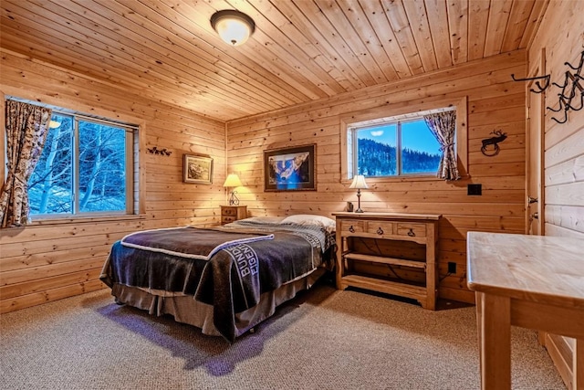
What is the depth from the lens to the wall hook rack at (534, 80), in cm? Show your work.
Edge pixels: (510, 77), (550, 77)
Physical span parallel to the image plane ≈ 27.3 cm
Span in pixels = 550 - 510 = 40 px
Focal length ≈ 280 px
Distance = focal length × physical span / span in pixels = 280 × 27.3 / 40 = 191.1 cm
